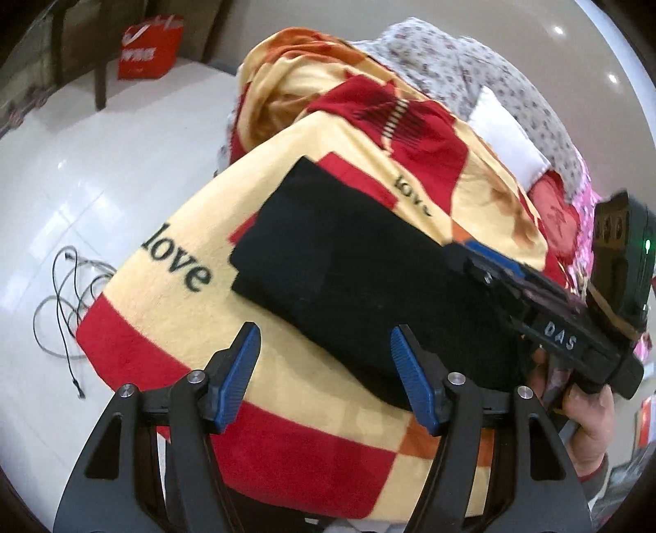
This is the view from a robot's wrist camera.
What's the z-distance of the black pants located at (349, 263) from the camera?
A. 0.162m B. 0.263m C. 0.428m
A
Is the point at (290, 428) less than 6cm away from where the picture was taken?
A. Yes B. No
B
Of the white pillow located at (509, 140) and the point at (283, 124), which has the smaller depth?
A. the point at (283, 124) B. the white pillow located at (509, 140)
A
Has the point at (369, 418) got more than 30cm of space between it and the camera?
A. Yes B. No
B
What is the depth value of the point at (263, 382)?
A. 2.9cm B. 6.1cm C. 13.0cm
C
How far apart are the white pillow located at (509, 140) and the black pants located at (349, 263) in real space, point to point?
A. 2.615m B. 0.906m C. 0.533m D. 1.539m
B
